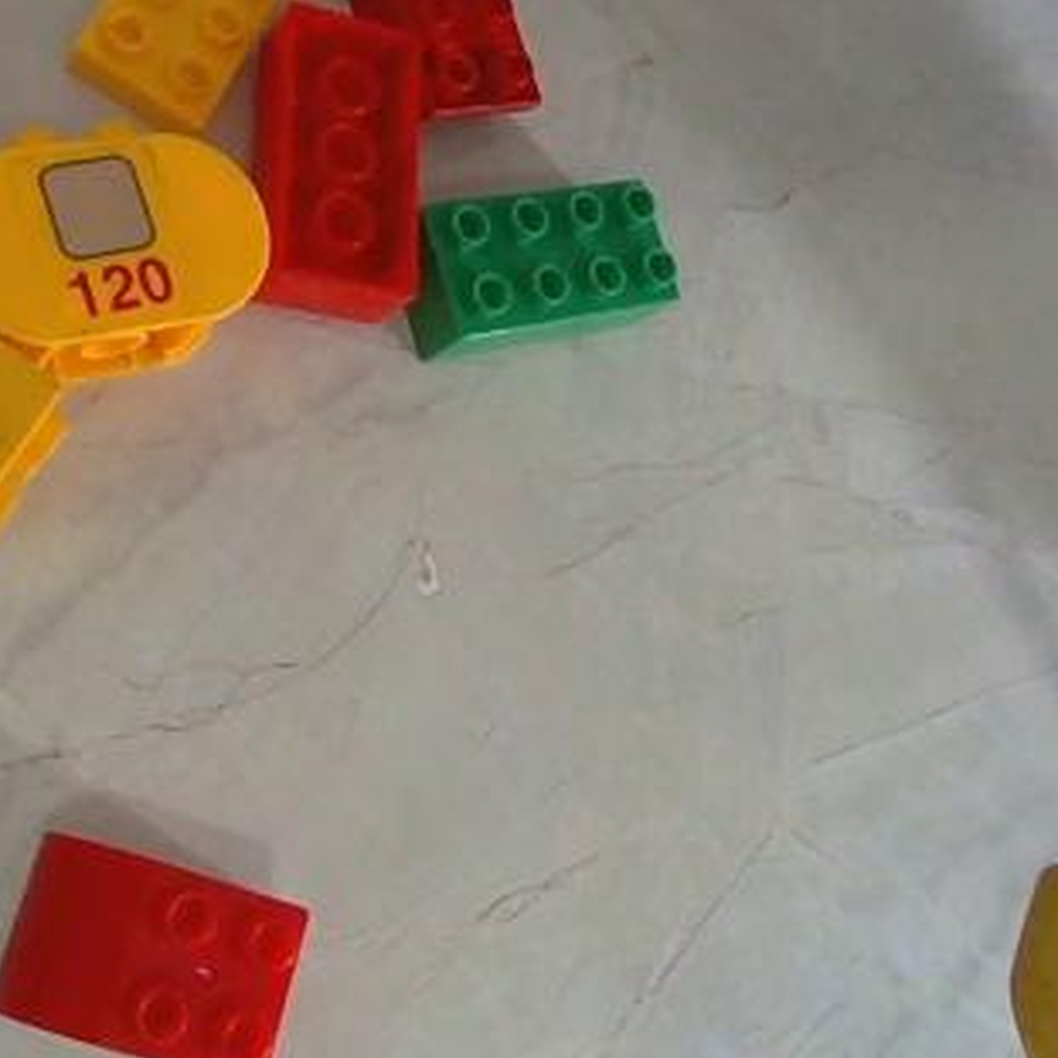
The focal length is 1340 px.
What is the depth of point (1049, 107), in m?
0.43
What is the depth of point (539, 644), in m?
0.30
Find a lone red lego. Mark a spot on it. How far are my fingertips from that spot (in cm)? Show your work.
Where the fingertips would meet: at (345, 942), depth ≈ 9.3 cm
Lone red lego: at (151, 957), depth ≈ 23.3 cm
Ahead = object depth - fingertip depth = 23.3 - 9.3 = 14.0 cm
Right of the fingertips ≈ -3.3 cm
Down from the fingertips ≈ 5.6 cm
Straight-line distance = sqrt(ahead^2 + right^2 + down^2) = sqrt(14.0^2 + (-3.3)^2 + 5.6^2) = 15.4 cm
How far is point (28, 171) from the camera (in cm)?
24.2
